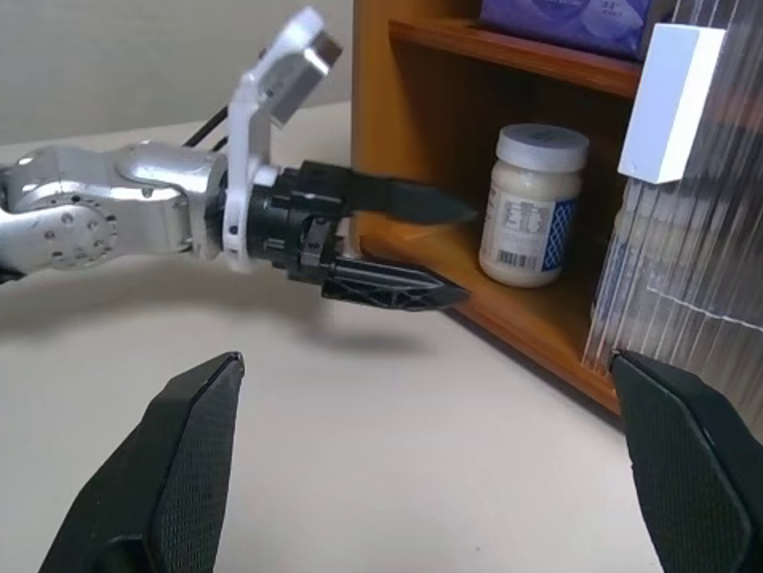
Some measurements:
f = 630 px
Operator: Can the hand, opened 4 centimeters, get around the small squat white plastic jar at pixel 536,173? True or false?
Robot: False.
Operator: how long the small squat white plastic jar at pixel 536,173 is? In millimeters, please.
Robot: That's around 98 millimeters.
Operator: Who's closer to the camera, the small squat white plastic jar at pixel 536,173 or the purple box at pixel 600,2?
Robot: Pretty sure it's the purple box.
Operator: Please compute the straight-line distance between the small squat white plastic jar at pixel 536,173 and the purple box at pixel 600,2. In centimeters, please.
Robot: approx 9.3 centimeters
